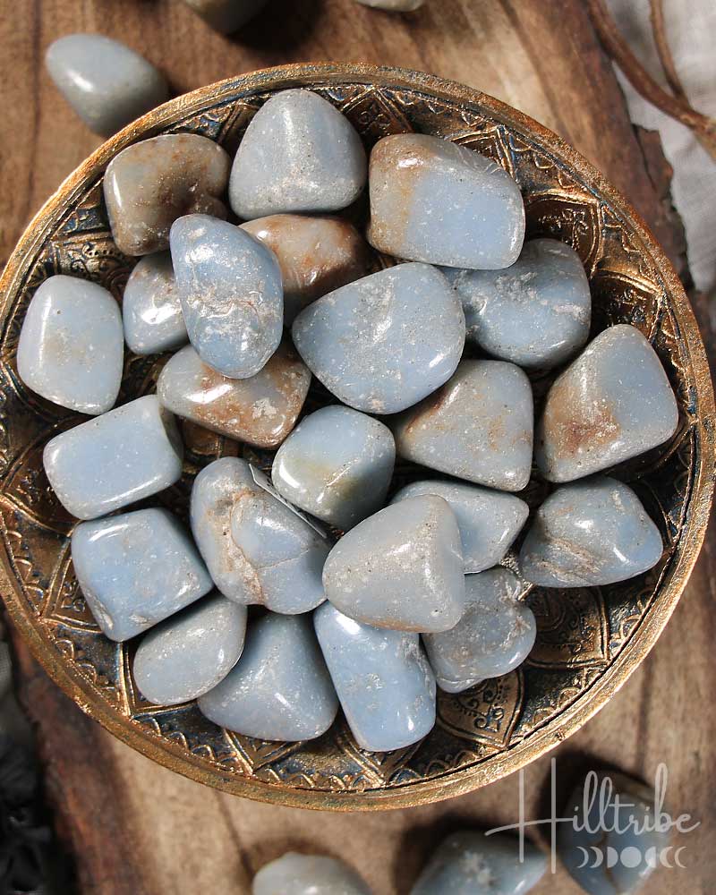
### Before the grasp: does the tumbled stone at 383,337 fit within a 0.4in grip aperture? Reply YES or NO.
NO

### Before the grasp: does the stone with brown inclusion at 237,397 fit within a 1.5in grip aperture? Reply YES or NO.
YES

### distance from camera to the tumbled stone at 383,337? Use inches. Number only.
8.0

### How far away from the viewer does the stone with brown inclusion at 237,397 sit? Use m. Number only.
0.206

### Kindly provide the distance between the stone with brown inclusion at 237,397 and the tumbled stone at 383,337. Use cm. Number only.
2.6

